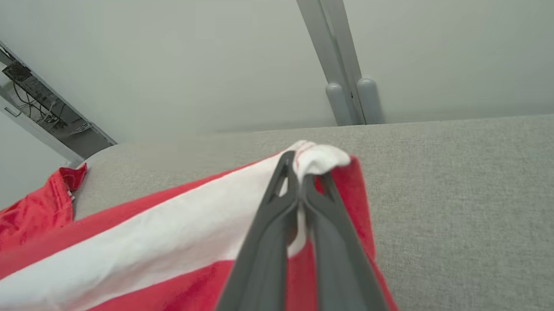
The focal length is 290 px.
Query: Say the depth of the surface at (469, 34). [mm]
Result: 440 millimetres.
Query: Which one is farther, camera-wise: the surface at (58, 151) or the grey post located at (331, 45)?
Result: The surface at (58, 151).
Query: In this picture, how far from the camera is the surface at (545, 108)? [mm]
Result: 487 millimetres.
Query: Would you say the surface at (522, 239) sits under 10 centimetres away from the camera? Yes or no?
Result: No.
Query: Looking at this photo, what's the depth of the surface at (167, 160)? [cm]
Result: 42.3 centimetres.
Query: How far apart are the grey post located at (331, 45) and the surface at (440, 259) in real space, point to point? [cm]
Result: 44.3 centimetres.
